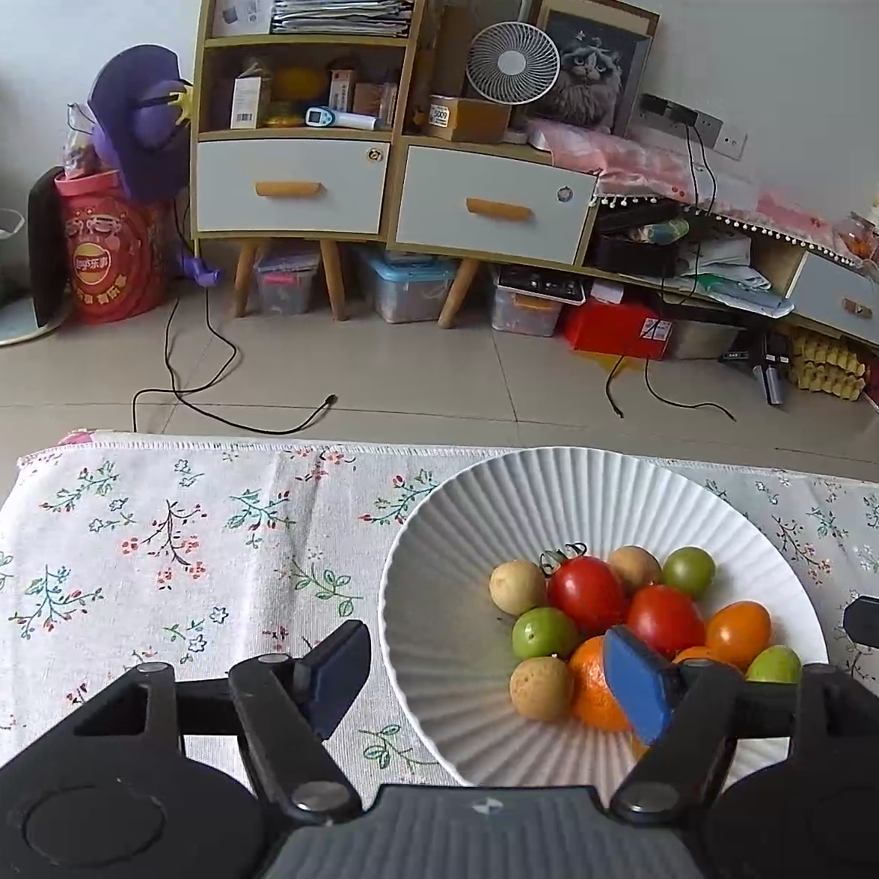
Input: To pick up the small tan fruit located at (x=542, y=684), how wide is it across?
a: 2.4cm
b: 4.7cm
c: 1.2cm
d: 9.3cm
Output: a
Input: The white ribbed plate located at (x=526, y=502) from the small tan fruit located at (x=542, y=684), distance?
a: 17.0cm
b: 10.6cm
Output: b
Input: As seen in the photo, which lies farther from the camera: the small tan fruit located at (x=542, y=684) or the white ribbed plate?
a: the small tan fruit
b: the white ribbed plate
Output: b
